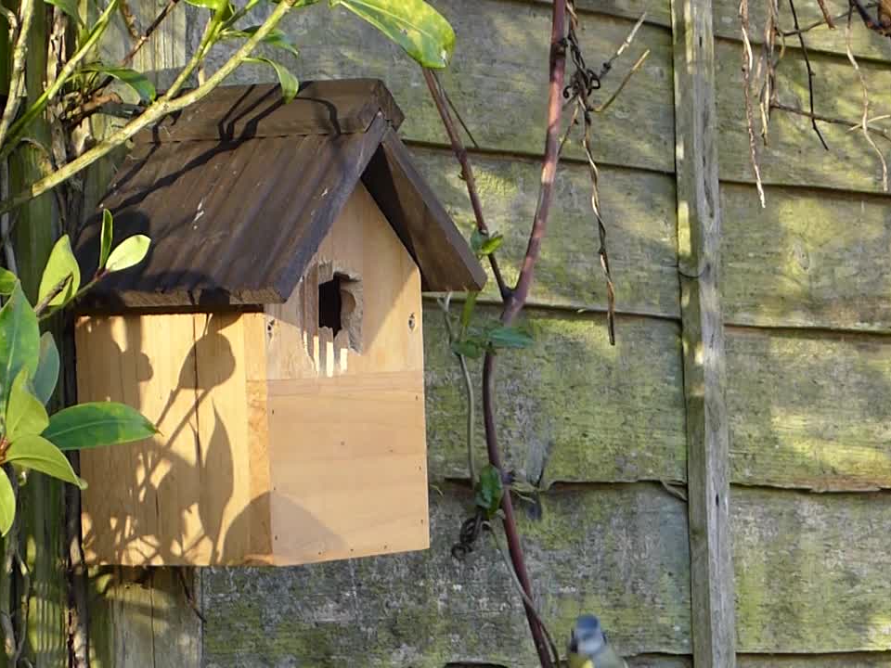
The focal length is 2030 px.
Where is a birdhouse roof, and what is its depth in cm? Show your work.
Position in the image: (265, 198)
Edges: (80, 237), (415, 173)
Apparent span = sqrt((415 - 80)^2 + (237 - 173)^2) = 341 px
Real span ≈ 19.2 cm
Depth = focal length * real span / apparent span = 2030 * 19.2 / 341 = 114.3 cm
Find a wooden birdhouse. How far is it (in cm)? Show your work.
Position in the image: (268, 334)
Edges: (229, 562), (308, 84)
Apparent span = sqrt((308 - 229)^2 + (562 - 84)^2) = 484 px
Real span ≈ 27.2 cm
Depth = focal length * real span / apparent span = 2030 * 27.2 / 484 = 114.1 cm
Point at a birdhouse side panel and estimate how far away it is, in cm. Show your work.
Position in the image: (186, 449)
Edges: (166, 316), (183, 563)
Apparent span = sqrt((183 - 166)^2 + (563 - 316)^2) = 248 px
Real span ≈ 13.7 cm
Depth = focal length * real span / apparent span = 2030 * 13.7 / 248 = 112.1 cm
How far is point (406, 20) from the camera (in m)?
1.033
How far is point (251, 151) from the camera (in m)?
1.159
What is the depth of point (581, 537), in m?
1.557
